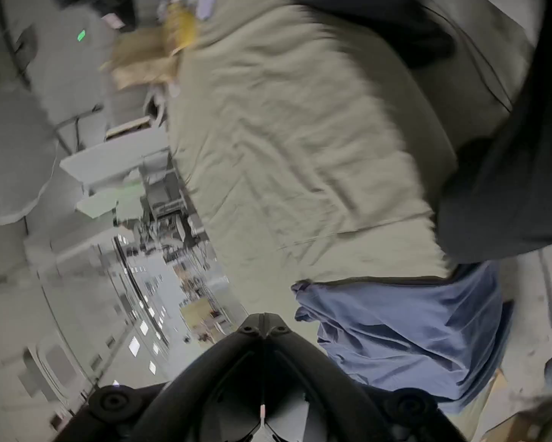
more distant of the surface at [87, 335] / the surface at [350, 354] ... the surface at [87, 335]
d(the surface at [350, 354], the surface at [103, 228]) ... 6.394 m
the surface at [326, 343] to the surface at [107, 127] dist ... 1.595 m
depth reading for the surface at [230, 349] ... 0.075 m
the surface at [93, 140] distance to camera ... 1.046 m
